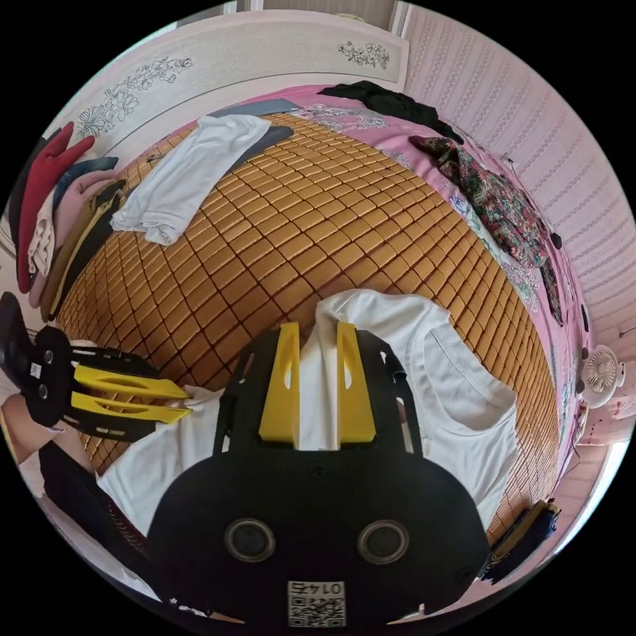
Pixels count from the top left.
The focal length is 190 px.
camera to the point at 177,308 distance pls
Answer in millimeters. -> 171
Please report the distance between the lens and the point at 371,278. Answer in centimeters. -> 19.3
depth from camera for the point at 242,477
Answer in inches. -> 1.6
